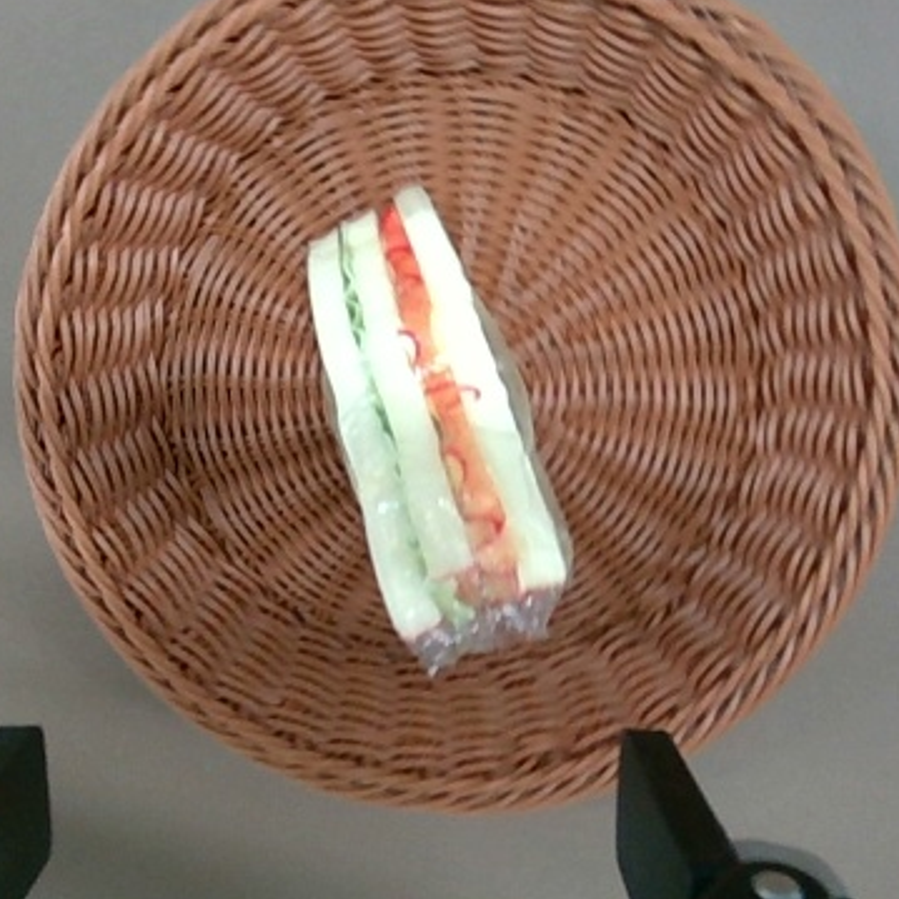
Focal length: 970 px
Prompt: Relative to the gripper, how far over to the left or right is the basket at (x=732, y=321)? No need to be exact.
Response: Probably 0.13 metres to the right.

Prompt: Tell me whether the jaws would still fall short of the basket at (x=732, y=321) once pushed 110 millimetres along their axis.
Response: Yes

